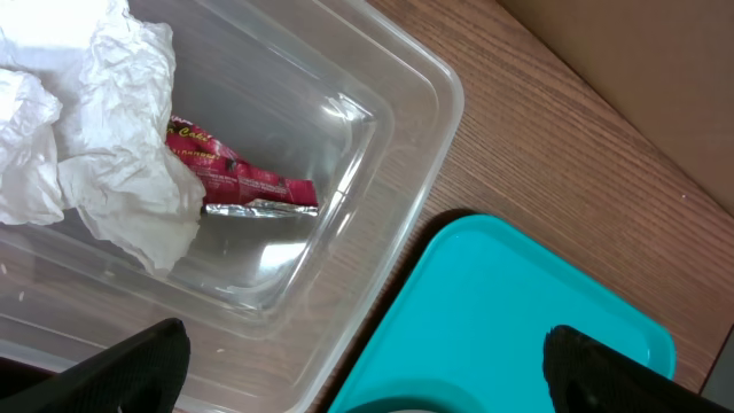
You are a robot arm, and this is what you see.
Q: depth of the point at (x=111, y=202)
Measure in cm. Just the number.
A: 19.8
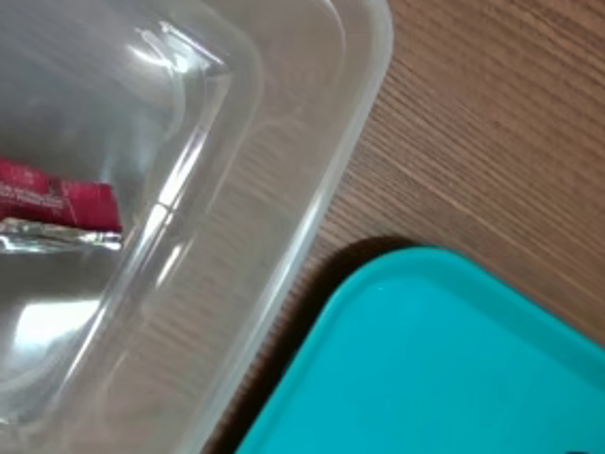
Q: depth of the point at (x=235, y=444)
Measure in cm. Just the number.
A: 28.5
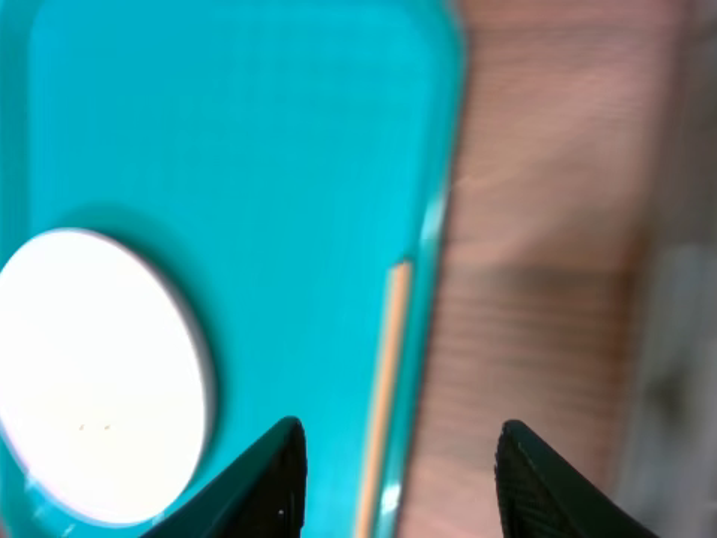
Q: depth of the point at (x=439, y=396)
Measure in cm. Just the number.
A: 24.4
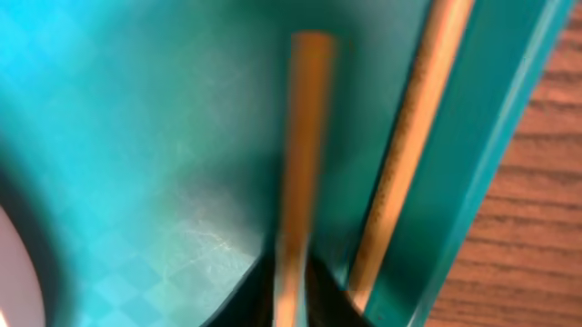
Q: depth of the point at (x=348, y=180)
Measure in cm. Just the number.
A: 8.4
